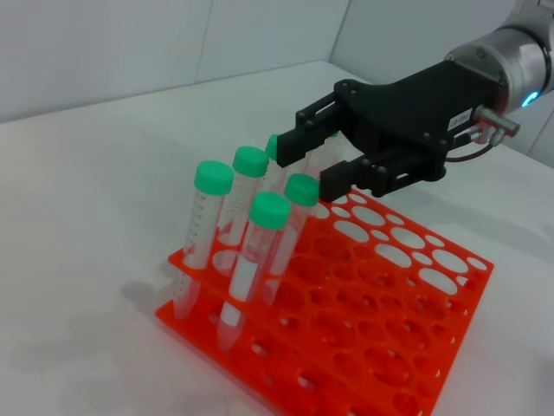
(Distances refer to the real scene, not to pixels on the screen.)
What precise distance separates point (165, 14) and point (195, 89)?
4.51 inches

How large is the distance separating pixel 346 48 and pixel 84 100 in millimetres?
575

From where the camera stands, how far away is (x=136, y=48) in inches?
22.83

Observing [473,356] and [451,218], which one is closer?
[473,356]

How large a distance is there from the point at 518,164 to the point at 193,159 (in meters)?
0.55

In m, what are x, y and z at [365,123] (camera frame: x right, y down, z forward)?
(0.056, -0.051, 0.311)

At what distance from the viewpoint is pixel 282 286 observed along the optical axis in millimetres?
331

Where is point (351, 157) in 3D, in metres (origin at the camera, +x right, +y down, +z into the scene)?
(0.101, -0.067, 0.659)

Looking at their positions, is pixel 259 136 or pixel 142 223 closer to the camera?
pixel 142 223

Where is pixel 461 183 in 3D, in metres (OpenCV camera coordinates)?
(0.250, -0.036, 0.695)

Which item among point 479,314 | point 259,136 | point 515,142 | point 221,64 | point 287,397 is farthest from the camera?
point 515,142

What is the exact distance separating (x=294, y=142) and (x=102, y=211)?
0.583 feet

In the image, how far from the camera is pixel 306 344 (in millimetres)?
287

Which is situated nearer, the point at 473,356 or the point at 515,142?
the point at 473,356

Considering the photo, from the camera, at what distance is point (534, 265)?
0.56 m

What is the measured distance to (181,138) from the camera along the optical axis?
1.846ft

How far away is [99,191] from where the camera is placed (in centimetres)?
44.1

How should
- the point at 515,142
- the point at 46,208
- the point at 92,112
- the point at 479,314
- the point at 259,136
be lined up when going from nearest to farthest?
the point at 46,208 → the point at 479,314 → the point at 92,112 → the point at 259,136 → the point at 515,142

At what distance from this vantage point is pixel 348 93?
0.33 meters

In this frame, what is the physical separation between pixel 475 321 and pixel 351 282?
0.16 meters

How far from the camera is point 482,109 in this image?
33.3cm

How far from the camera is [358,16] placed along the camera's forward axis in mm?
953

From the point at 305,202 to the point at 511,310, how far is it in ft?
0.91
